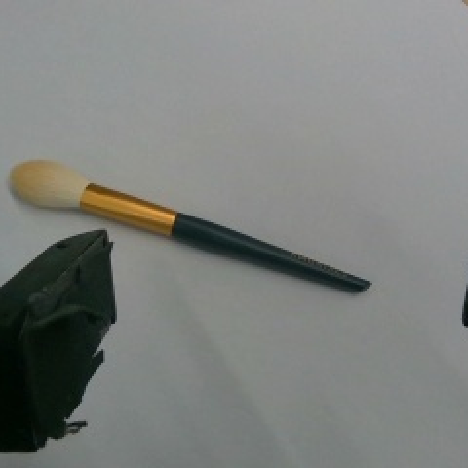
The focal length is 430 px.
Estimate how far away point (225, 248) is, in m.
0.210
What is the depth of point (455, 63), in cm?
33.1
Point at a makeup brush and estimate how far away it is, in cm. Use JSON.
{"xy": [47, 184], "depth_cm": 20.0}
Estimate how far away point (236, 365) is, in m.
0.191
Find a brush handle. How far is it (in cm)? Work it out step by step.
Pixel: (199, 233)
Opposite edges: (175, 225), (363, 288)
Apparent size = √((363 − 175)² + (288 − 225)²) = 198 px
True size ≈ 10.0 cm
Distance = focal length × true size / apparent size = 430 × 10.0 / 198 = 21.7 cm
